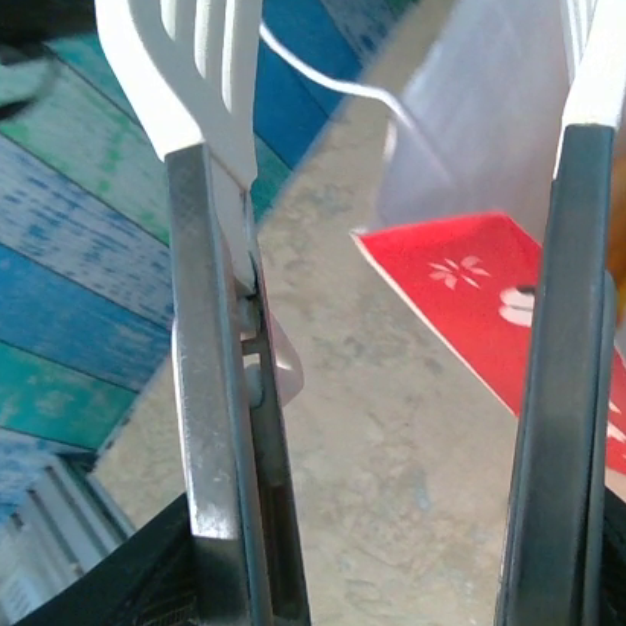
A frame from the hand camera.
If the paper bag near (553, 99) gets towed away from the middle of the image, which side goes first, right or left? right
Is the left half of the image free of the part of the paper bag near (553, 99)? yes
